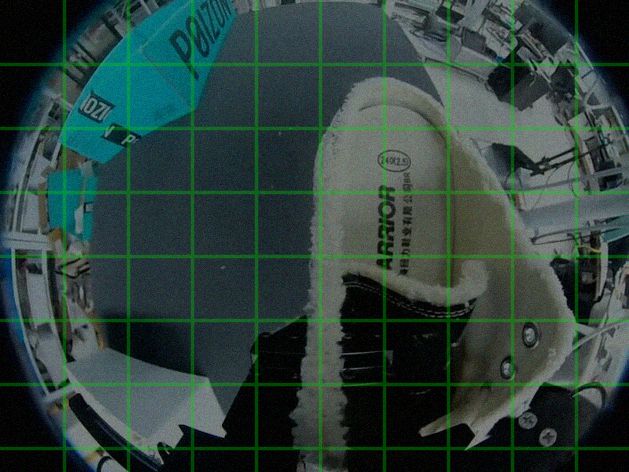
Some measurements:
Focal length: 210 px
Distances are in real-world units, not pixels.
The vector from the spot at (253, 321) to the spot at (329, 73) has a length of 34.7 cm.
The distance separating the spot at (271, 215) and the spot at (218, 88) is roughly 23.7 cm.
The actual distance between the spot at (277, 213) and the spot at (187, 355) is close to 22.6 cm.
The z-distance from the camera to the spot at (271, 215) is 21.8 cm.
